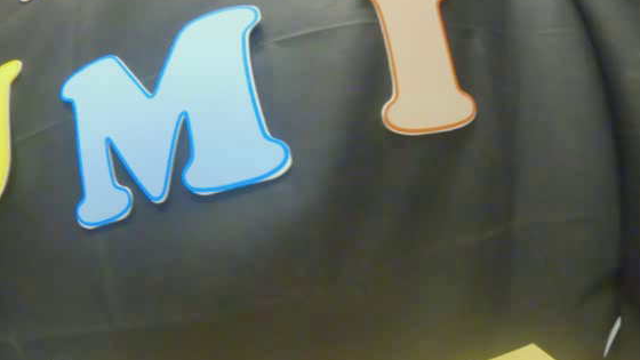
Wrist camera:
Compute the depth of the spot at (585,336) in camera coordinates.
53.4 centimeters

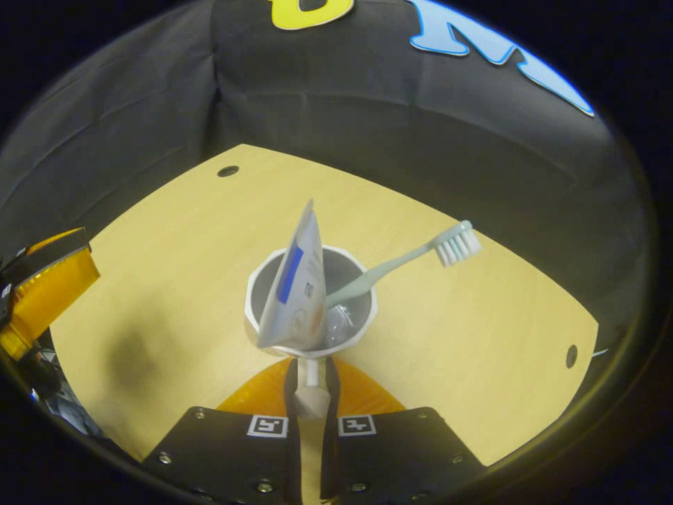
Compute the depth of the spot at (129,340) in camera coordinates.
19.7 centimeters

